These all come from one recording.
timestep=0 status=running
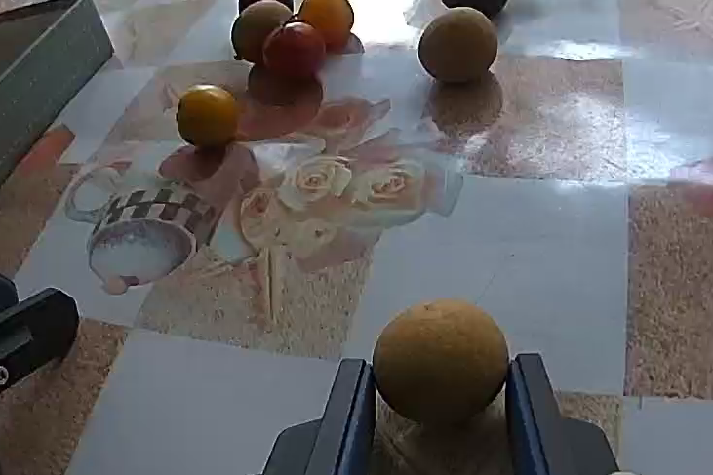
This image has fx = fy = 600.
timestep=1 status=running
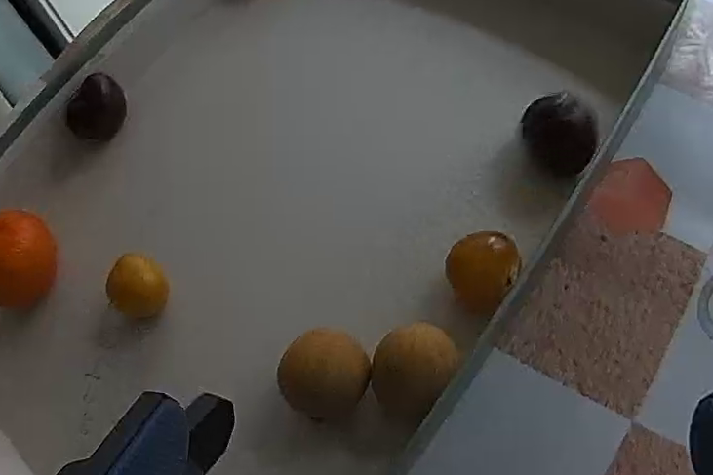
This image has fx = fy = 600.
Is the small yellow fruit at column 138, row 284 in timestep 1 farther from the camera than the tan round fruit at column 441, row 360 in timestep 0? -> Yes
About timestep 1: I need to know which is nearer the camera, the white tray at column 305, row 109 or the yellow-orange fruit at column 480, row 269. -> yellow-orange fruit
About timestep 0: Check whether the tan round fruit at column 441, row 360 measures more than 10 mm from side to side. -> Yes
